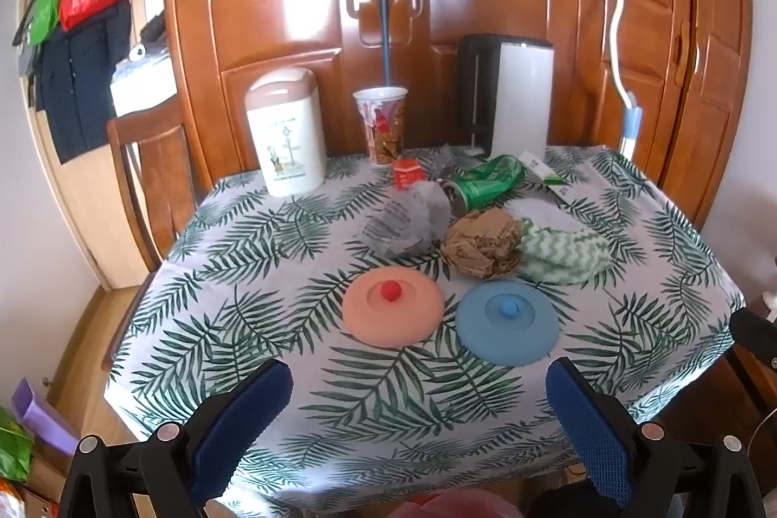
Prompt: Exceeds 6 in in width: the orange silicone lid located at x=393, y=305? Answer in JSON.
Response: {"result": false}

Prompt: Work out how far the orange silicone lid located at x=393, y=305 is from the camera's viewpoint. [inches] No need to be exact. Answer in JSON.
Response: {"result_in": 12}

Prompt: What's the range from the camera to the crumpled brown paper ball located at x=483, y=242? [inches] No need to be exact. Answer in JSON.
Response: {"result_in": 12}

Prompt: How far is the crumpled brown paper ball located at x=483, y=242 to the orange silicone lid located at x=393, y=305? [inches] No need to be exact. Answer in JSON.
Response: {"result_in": 4}

